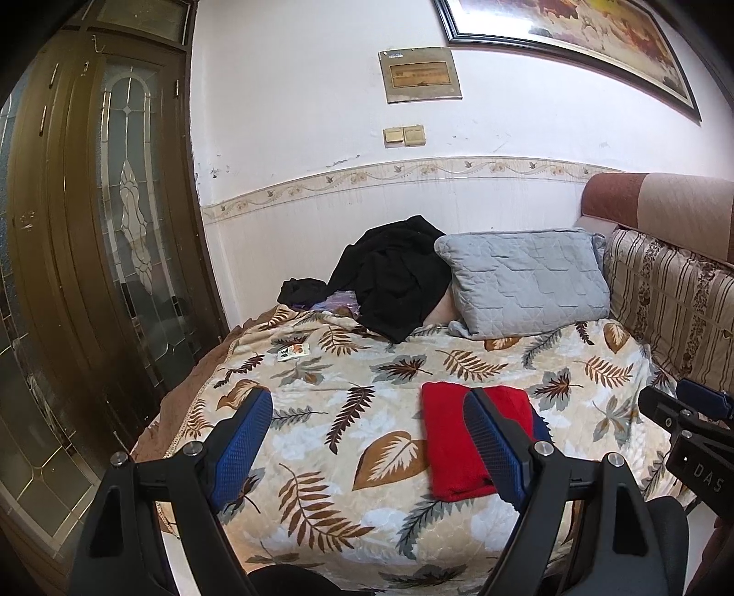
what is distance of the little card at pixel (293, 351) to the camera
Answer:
Somewhere near 33.1 inches.
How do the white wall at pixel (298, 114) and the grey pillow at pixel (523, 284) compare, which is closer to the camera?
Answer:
The closer one is the grey pillow.
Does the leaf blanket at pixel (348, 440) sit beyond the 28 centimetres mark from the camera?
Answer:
Yes
